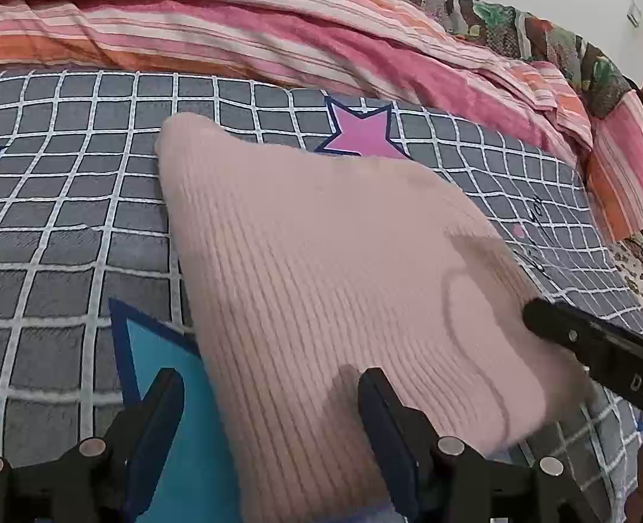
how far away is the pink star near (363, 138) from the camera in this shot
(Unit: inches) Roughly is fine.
16 inches
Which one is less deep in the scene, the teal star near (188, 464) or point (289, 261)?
The teal star near (188, 464)
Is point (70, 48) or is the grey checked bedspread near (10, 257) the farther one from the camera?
Point (70, 48)
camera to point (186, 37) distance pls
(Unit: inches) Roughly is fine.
13 inches
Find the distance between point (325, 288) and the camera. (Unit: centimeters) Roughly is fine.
15 centimeters
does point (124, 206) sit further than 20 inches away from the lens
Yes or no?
No
